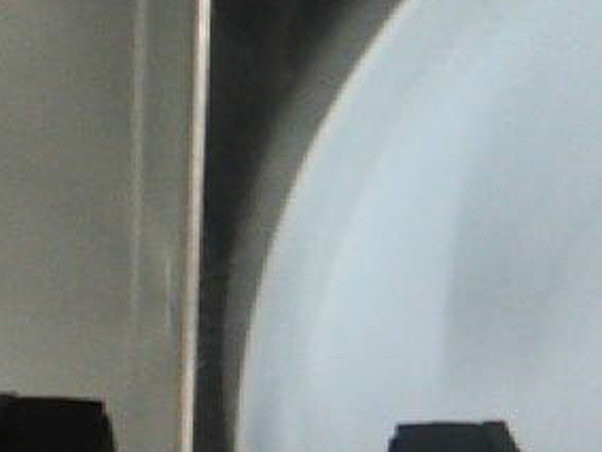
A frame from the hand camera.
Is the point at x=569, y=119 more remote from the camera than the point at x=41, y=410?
yes
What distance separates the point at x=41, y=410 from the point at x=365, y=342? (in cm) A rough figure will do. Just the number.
6
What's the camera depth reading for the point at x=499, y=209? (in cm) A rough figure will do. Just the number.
15
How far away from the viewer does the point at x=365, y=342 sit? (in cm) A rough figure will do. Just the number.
15
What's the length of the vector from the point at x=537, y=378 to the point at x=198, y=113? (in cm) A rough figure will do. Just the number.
6
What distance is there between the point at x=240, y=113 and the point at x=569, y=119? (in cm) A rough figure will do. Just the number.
5
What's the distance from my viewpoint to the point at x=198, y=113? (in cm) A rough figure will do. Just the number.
14
